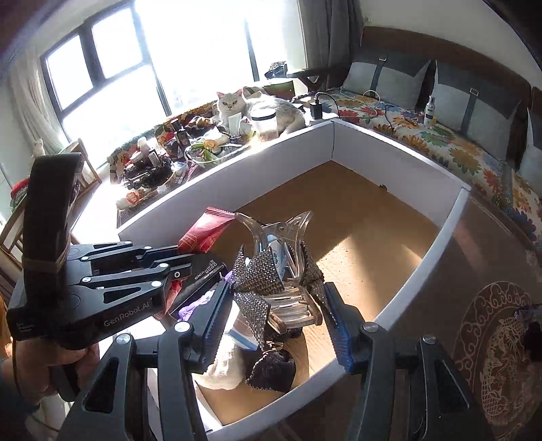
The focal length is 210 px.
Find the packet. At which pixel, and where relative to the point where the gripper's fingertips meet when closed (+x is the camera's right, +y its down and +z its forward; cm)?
(207, 231), offset (-6.1, -3.8, 5.1)

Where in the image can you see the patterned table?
[491,339]

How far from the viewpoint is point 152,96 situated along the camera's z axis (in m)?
1.969

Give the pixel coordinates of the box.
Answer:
(440, 231)

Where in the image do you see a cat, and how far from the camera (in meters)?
(257, 105), 0.767 meters

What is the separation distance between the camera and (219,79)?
2314mm

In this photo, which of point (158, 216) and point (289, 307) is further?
point (158, 216)

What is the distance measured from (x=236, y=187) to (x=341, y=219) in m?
0.187

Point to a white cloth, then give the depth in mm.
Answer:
[224,370], 180 mm

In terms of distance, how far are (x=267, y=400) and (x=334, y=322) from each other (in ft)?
0.580

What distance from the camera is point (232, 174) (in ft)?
1.087

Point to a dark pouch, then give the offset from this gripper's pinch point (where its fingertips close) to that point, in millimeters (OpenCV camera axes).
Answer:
[274, 368], offset (-1, 99, 48)

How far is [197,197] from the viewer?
1.040 ft

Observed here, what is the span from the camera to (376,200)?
13.86 inches

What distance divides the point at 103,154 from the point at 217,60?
2.059 meters

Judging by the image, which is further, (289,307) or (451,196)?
(451,196)

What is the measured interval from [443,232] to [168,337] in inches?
10.20

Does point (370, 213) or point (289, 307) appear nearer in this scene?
point (289, 307)

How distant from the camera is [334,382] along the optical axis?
0.114 meters

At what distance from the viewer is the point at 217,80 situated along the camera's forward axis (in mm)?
2315

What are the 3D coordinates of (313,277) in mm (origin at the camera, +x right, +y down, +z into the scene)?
(22, 26, 117)

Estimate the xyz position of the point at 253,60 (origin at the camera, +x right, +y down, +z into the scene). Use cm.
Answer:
(-31.9, -257.9, 232.0)

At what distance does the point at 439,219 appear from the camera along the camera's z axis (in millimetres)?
284
